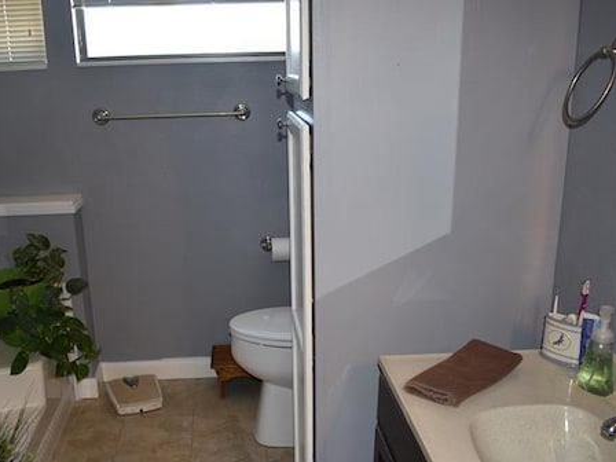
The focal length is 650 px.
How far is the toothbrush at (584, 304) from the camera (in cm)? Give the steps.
Opposite edges: (587, 279), (579, 324)
True size across the view ≈ 9.9 cm
Apparent size = √((587 − 579)² + (324 − 279)²) = 46 px
Distance = focal length × true size / apparent size = 650 × 9.9 / 46 = 139.9 cm
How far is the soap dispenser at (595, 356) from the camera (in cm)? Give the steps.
Opposite edges: (602, 305), (601, 396)
True size across the view ≈ 18.5 cm
Apparent size = √((602 − 601)² + (396 − 305)²) = 91 px
Distance = focal length × true size / apparent size = 650 × 18.5 / 91 = 132.1 cm
